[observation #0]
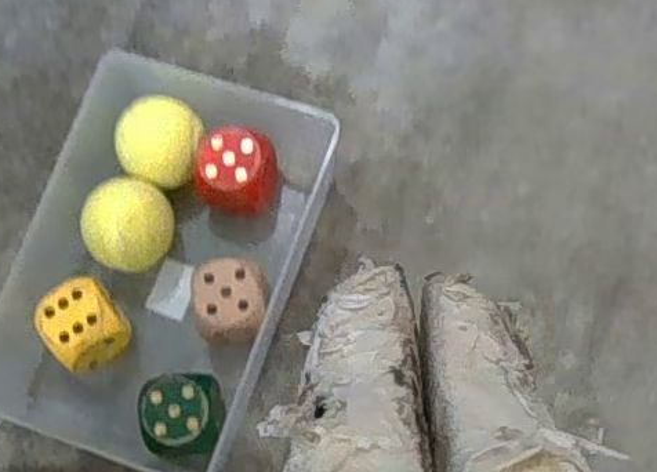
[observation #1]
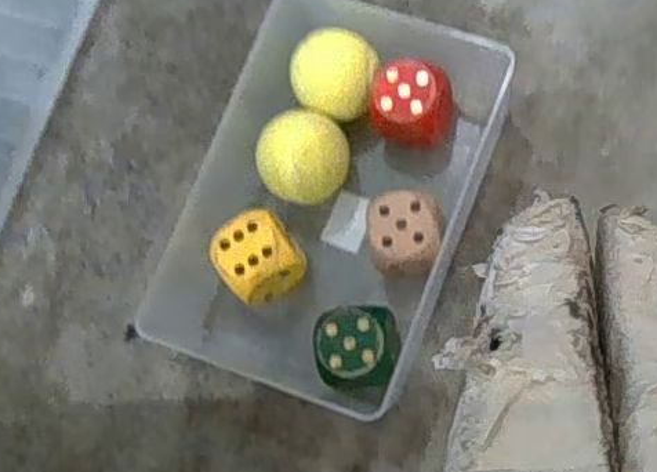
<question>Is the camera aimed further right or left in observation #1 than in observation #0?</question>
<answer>left</answer>
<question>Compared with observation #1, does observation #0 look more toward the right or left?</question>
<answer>right</answer>
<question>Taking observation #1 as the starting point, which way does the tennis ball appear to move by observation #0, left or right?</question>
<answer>left</answer>
